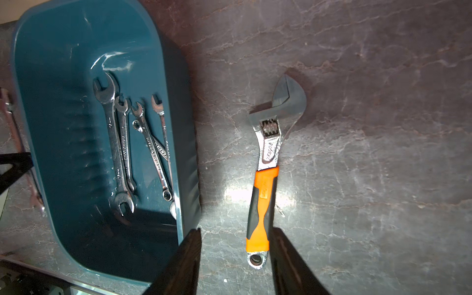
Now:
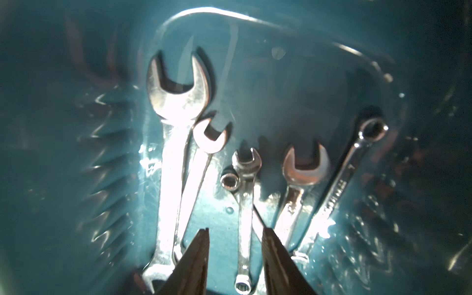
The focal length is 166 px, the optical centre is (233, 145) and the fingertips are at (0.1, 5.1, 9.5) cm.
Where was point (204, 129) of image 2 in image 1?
[118, 102]
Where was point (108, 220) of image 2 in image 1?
[90, 165]
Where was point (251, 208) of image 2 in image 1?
[150, 135]
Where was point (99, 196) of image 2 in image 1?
[83, 151]
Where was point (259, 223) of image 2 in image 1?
[159, 144]
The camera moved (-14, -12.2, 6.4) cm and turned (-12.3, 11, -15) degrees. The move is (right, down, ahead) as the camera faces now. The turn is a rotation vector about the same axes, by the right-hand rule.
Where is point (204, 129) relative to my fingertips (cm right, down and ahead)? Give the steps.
In image 1: (118, 102)
Lens distortion: small
Corrected for the turn = (118, 102) rotated by (12.3, -11, 15) degrees = (71, 5)
Shift in x = 71 - 204 = -133 px
Pixels from centre = 71 - 233 = -162 px
Depth = (focal length * move right - pixels from centre * move ahead) / shift = (166 * (-14) - (-162) * 6.4) / (-133) = (-2324 - (-1036.8)) / (-133) = -1287.2 / (-133) = 9.7 cm
Right of the camera = (x - centre x) * depth / focal length = (204 - 233) * 9.7 / 166 = -1.7 cm
Down from the camera = (y - centre y) * depth / focal length = (129 - 145) * 9.7 / 166 = -0.9 cm
Offset = (right, down, depth) - fingertips = (-1.7, -0.9, 9.7) - (0.1, 5.1, 9.5) = (-1.8, -6.0, 0.2) cm
Between the fingers? no
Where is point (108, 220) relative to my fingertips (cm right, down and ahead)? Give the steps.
In image 1: (90, 165)
Lens distortion: small
Corrected for the turn = (90, 165) rotated by (12.3, -11, 15) degrees = (23, 78)
Shift in y = 78 - 220 = -142 px
Pixels from centre = 78 - 145 = -67 px
Depth = (focal length * move down - pixels from centre * move ahead) / shift = (166 * (-12.2) - (-67) * 6.4) / (-142) = (-2025.2 - (-428.8)) / (-142) = -1596.4 / (-142) = 11.2 cm
Right of the camera ~ -8.4 cm
Down from the camera ~ 4.8 cm
Offset = (right, down, depth) - fingertips = (-8.4, 4.8, 11.2) - (0.1, 5.1, 9.5) = (-8.5, -0.3, 1.7) cm
Between the fingers? no
